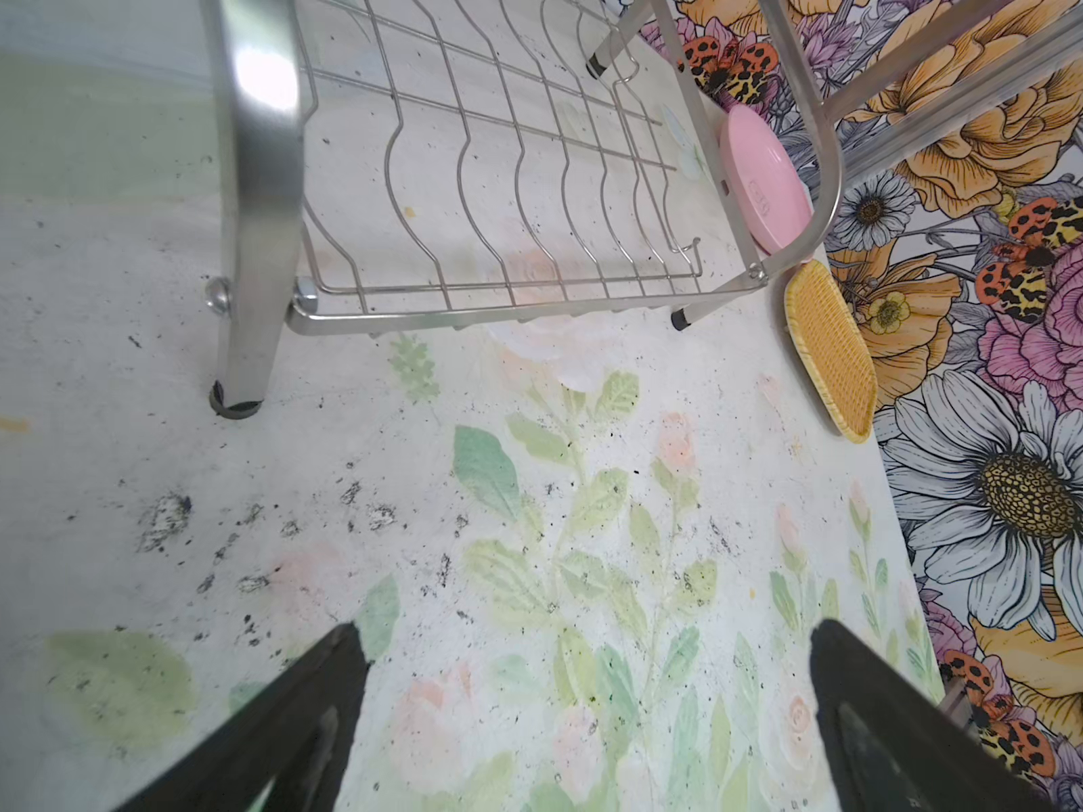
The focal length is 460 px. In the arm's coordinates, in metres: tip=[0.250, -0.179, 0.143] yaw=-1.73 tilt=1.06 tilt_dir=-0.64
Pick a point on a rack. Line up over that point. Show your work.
Rack: at (464, 184)
Spot straight below the gripper: (379, 633)
Error right in the picture ~ 0.007 m
Error up in the picture ~ 0.229 m
Picture right, in the arm's axes = (cos(yaw), sin(yaw)) = (cos(-1.73), sin(-1.73)) = (-0.159, -0.987)
Picture up, in the arm's axes = (-sin(yaw), cos(yaw)) = (0.987, -0.159)
Move = error right * picture right + error up * picture up = 0.007 * (-0.159, -0.987) + 0.229 * (0.987, -0.159) = (0.225, -0.043) m
Target = tip + move = (0.250, -0.179) + (0.225, -0.043) = (0.475, -0.222) m
Length of the move = sqrt(0.225**2 + (-0.043)**2) = 0.229 m
Already lined up (within 0.02 m)? 0.229 >= 0.02, so no
